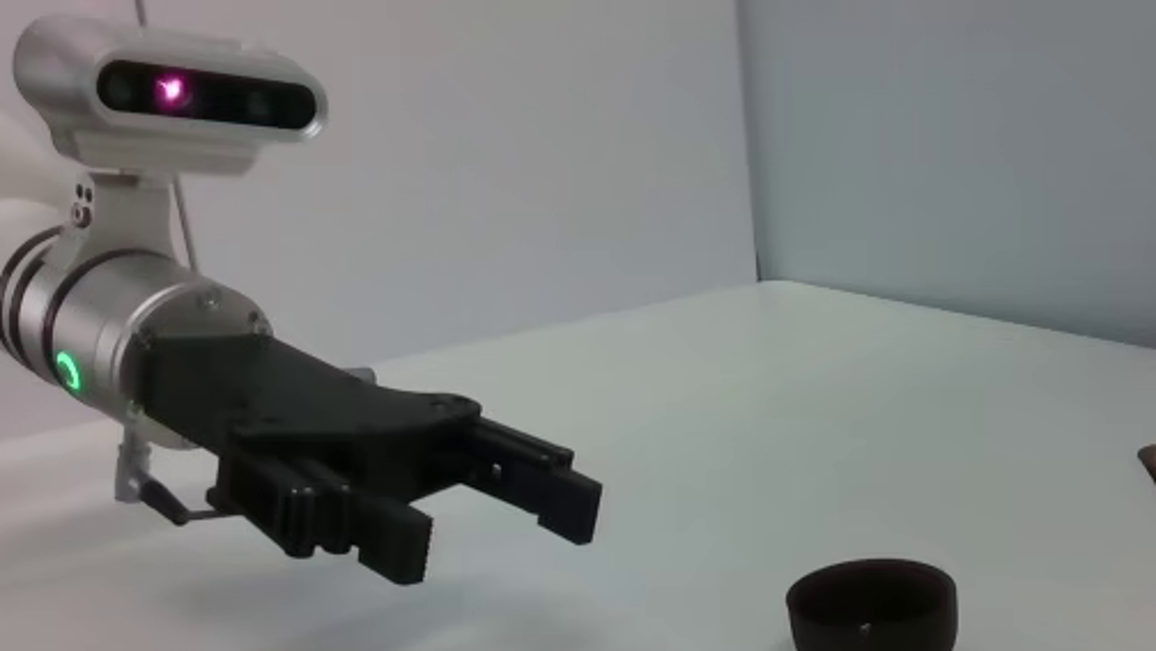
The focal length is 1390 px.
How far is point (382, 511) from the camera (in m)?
0.39
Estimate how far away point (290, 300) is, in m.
0.88
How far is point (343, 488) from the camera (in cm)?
39.3
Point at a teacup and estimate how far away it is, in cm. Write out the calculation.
Position in the image: (872, 624)
Opposite edges: (791, 631), (957, 631)
Size in pixels = 957 − 791 = 166 px
True size ≈ 4.9 cm
Distance from the camera = focal length × true size / size in pixels = 1390 × 4.9 / 166 = 41.0 cm
